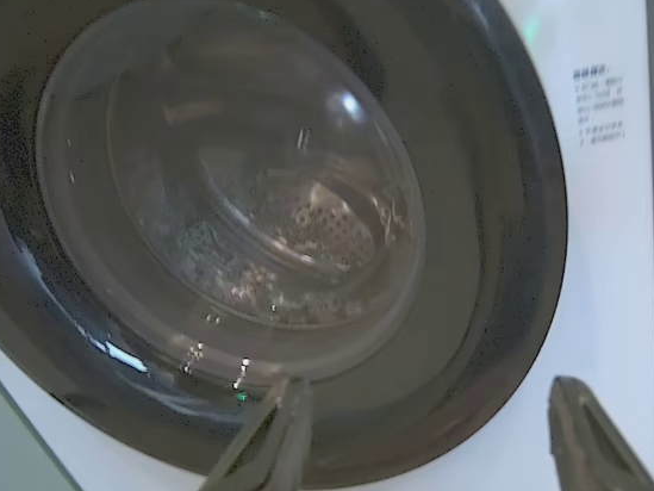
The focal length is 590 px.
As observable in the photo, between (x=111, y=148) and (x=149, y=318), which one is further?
(x=149, y=318)

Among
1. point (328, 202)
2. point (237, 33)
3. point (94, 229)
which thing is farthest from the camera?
point (94, 229)

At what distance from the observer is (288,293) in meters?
0.514

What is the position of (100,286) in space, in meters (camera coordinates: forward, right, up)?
(0.533, -0.192, -0.037)

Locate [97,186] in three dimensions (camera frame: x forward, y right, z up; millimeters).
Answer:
(502, -180, 45)

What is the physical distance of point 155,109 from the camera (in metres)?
0.466

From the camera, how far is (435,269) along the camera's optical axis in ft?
1.435

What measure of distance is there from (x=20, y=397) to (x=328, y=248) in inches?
14.28

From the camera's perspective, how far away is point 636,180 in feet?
1.273

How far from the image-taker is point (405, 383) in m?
0.478

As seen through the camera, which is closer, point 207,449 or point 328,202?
point 328,202

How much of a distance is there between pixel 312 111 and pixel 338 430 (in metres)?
0.270

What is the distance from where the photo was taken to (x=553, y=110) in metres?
0.380

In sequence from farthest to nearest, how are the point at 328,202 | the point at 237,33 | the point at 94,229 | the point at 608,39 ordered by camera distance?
1. the point at 94,229
2. the point at 328,202
3. the point at 237,33
4. the point at 608,39

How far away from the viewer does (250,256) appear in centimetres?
50.8

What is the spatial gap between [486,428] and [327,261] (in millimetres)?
208

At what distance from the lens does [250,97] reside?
44.5 centimetres

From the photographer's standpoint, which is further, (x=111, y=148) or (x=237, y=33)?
(x=111, y=148)

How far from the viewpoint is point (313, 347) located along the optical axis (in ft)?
1.705

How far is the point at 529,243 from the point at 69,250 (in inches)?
14.68

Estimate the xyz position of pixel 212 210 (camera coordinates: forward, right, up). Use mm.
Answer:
(498, -91, 27)

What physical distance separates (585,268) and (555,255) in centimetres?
5.5

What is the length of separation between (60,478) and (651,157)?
0.683 metres
